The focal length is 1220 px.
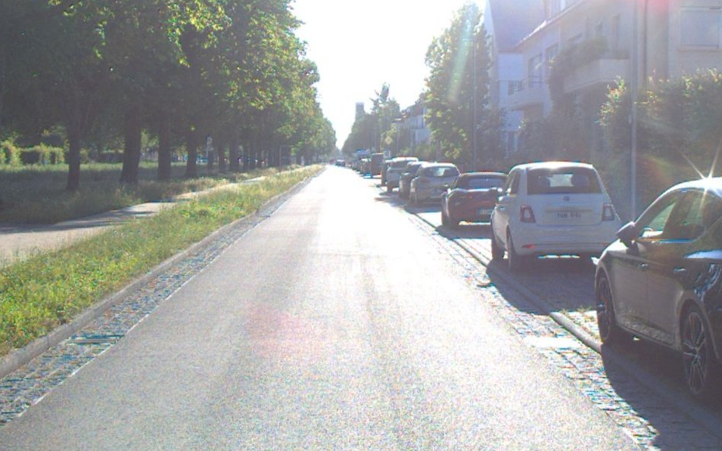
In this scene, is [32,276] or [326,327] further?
[32,276]

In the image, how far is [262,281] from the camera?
1592 centimetres

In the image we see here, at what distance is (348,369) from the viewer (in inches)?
367

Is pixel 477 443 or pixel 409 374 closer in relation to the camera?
pixel 477 443

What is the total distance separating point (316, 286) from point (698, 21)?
28645 mm

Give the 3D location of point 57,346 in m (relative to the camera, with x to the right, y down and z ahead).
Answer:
(-2.69, 1.03, 10.91)

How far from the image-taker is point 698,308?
27.0 ft

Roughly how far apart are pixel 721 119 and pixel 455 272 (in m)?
7.66

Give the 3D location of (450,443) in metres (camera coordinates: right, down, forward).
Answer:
(0.51, 1.17, 6.98)

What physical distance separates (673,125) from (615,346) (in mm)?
15544

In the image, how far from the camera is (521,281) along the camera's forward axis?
16.1 m

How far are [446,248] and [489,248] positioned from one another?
2.52 ft

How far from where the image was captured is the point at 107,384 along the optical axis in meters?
8.83

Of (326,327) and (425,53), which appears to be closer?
(326,327)

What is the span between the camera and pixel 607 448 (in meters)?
6.98

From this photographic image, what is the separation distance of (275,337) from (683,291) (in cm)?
409

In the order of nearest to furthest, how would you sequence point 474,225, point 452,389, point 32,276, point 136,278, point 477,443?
point 477,443, point 452,389, point 32,276, point 136,278, point 474,225

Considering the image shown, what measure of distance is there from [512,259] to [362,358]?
8.12 metres

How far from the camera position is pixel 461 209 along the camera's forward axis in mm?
27429

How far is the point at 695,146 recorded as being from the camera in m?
23.4

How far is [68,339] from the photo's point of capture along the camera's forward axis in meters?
11.4

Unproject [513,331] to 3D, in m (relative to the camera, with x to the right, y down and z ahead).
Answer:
(1.45, 0.96, 11.66)

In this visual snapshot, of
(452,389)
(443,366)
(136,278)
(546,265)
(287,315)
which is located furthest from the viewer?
(546,265)
